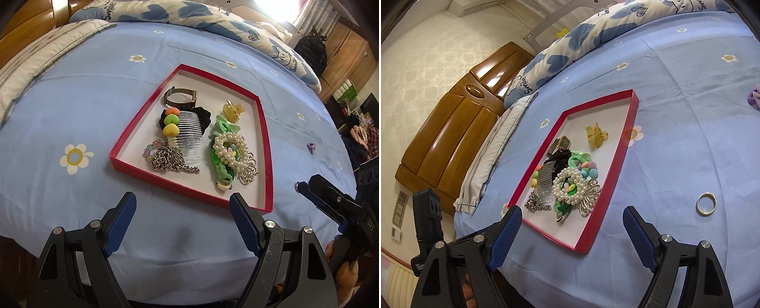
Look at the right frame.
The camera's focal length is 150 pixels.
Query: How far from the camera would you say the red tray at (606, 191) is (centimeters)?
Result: approx. 17.7 centimeters
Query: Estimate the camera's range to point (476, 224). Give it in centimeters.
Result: approx. 41.6 centimeters
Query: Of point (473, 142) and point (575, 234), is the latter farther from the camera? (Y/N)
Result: N
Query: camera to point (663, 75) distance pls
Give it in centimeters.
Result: approx. 25.7 centimeters
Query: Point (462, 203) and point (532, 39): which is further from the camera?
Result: point (532, 39)
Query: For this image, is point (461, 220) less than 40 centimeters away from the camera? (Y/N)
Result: N
